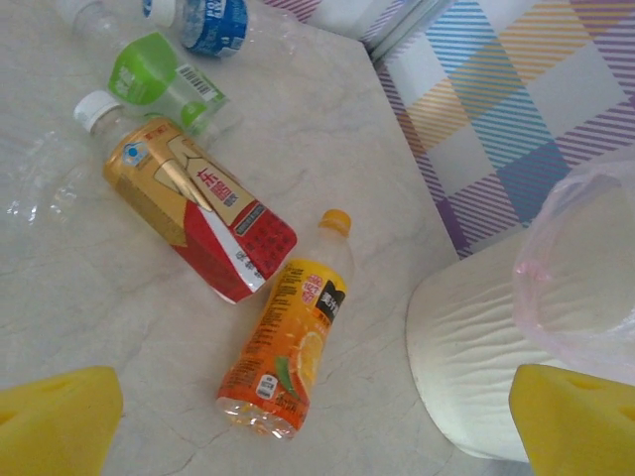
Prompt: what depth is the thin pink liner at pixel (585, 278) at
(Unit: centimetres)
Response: Approximately 28.8 cm.

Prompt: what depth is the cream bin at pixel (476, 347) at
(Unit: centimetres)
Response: Approximately 35.6 cm.

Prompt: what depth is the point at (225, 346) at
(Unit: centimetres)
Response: Approximately 30.6 cm.

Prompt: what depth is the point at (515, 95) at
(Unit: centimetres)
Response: Approximately 55.7 cm.

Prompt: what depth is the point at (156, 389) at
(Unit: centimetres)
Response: Approximately 26.4 cm.

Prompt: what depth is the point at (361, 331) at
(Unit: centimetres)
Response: Approximately 39.8 cm.

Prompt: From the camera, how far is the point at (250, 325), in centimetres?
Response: Maybe 32.6 cm.

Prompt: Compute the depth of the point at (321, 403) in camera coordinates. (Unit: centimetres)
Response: Maybe 33.6 cm.

